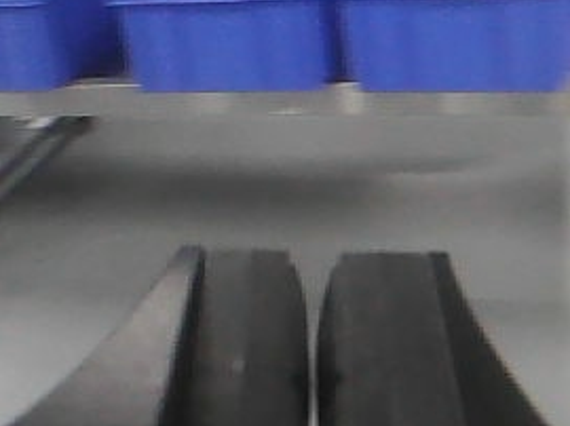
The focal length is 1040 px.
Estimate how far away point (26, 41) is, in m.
1.771
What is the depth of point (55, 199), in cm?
237.2
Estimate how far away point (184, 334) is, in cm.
9.6
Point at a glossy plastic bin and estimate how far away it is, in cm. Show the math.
Position in the image: (229, 17)
Opposite edges: (121, 17), (330, 12)
Span in the image = √((330 - 121)² + (17 - 12)²) = 209 px
True span ≈ 34.3 cm
Distance = focal length · true span / span in the image = 1040 · 34.3 / 209 = 170.7 cm
